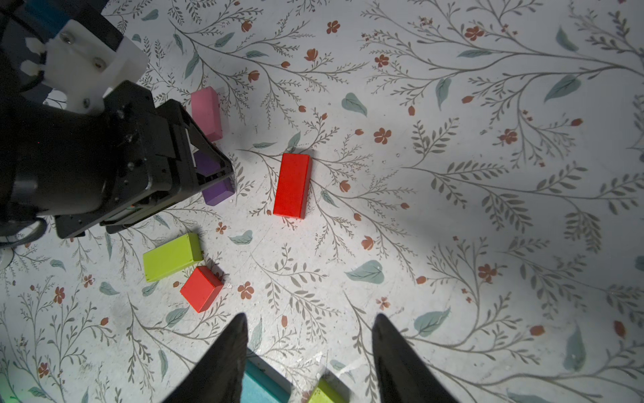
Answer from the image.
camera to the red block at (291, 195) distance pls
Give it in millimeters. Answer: About 222 mm.
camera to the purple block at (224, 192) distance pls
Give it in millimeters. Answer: About 241 mm.
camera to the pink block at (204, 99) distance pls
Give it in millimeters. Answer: About 270 mm.
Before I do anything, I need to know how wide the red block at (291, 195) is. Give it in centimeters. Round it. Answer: About 3 cm.
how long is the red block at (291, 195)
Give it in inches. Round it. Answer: About 2 in.
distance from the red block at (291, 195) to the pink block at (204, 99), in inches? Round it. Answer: About 6 in.
